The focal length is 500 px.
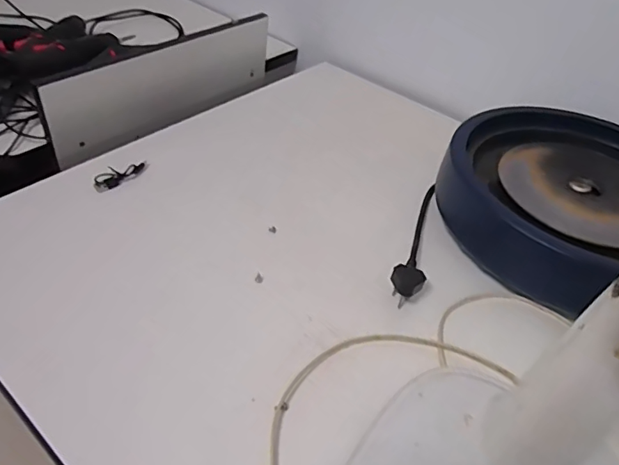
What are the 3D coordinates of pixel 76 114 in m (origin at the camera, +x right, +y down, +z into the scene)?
(-0.300, -0.151, 0.626)

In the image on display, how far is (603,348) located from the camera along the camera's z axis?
0.253m

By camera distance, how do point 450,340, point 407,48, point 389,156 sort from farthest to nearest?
1. point 407,48
2. point 389,156
3. point 450,340

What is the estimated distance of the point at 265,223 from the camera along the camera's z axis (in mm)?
557

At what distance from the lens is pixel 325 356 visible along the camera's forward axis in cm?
44.2

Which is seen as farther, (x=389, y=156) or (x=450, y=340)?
(x=389, y=156)

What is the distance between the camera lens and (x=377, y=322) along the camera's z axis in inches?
19.09

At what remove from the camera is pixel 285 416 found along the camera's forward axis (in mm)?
405

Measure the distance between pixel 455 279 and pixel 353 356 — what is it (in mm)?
154

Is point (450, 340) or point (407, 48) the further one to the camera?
point (407, 48)

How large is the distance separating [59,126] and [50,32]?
26.8 cm

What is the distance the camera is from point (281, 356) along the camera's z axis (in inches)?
17.26

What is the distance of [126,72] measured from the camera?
657 millimetres

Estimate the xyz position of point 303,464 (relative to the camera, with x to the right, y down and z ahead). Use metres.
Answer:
(-0.005, 0.177, 0.386)

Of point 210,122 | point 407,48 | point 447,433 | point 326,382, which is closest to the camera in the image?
point 447,433

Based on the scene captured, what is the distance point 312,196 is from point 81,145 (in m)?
0.329

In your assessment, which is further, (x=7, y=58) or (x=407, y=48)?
(x=407, y=48)

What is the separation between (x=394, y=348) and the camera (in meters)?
0.459

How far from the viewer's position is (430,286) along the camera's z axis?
0.517m

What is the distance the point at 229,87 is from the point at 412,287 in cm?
50.6

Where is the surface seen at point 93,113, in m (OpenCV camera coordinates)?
(-0.287, -0.158, 0.647)

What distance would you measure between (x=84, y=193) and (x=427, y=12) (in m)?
1.239

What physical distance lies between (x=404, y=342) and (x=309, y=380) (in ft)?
0.322
